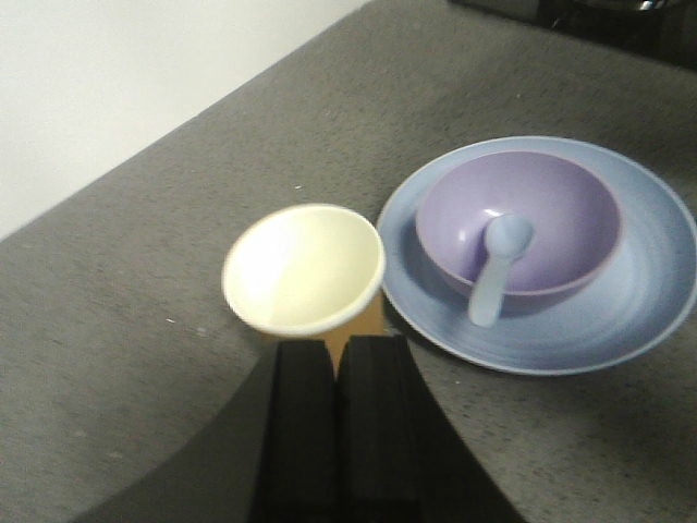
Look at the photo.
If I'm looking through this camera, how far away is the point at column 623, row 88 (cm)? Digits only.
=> 54.0
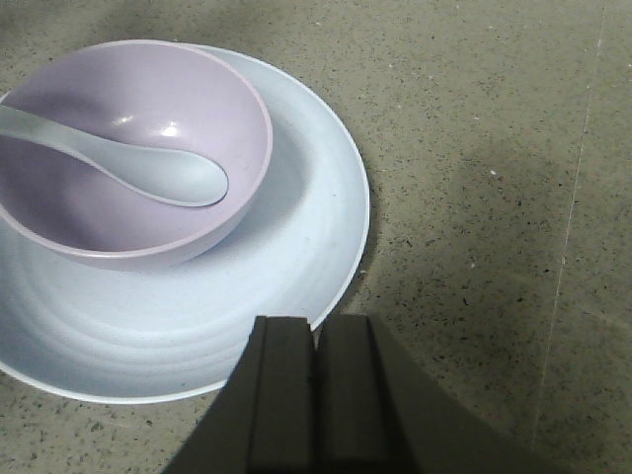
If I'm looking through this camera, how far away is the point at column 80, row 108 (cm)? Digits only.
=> 27.0
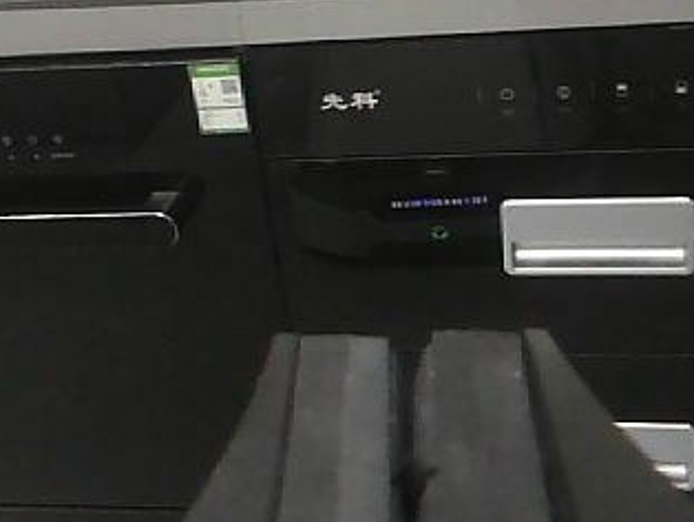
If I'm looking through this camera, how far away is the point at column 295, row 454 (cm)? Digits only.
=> 9.3
